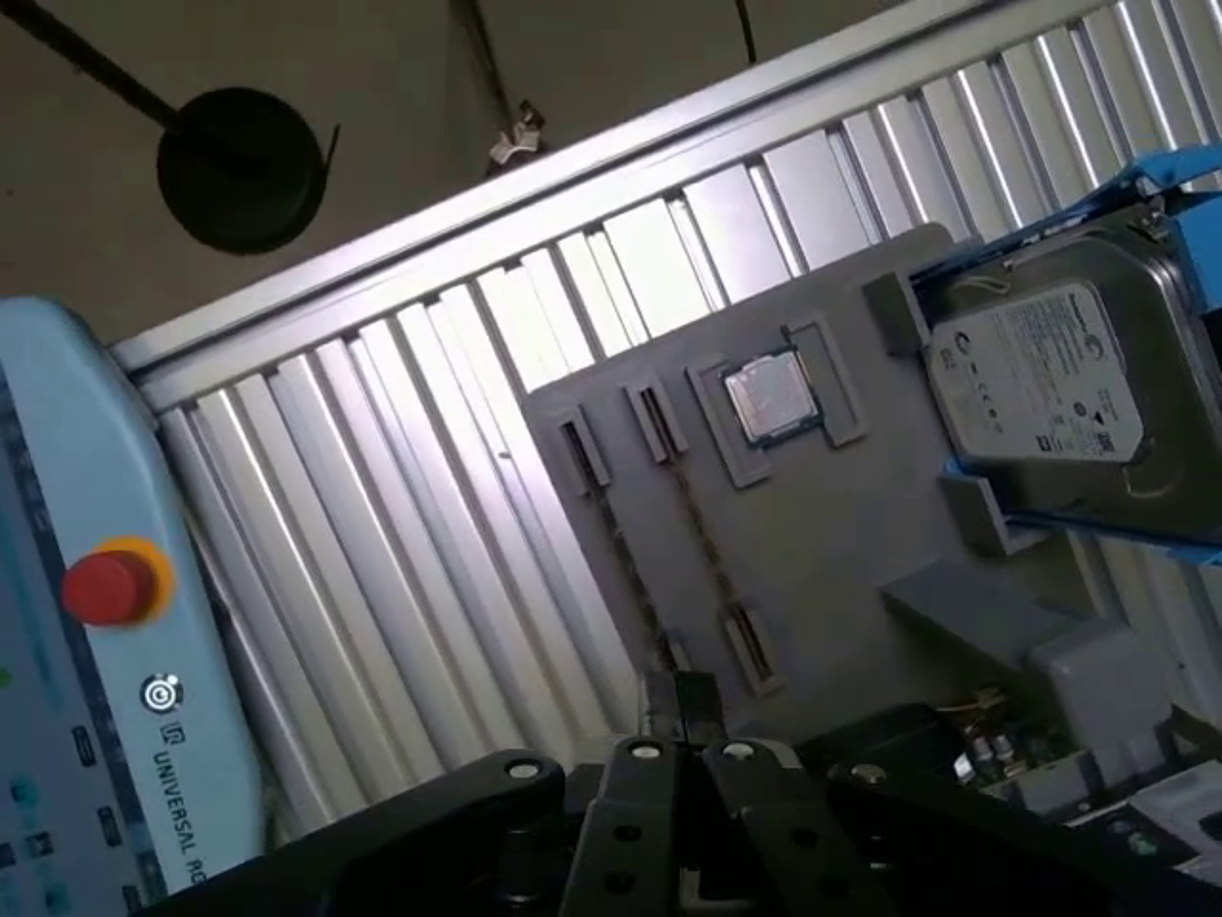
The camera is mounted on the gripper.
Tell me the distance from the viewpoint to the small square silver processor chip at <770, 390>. 326 millimeters
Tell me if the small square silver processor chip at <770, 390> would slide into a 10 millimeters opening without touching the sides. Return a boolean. False
